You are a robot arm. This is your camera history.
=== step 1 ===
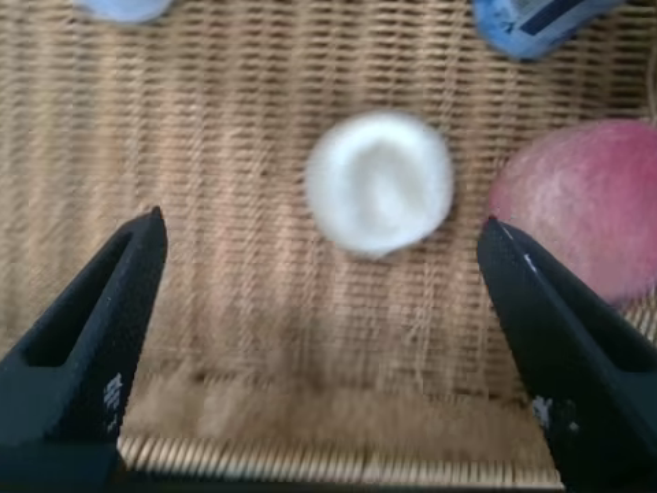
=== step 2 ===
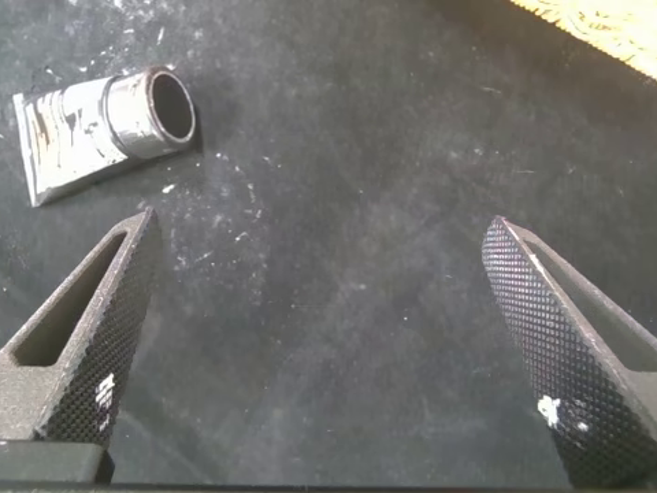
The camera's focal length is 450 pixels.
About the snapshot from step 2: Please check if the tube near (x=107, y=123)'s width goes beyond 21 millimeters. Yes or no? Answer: yes
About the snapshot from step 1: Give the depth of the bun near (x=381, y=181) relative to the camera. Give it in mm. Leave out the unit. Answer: 171
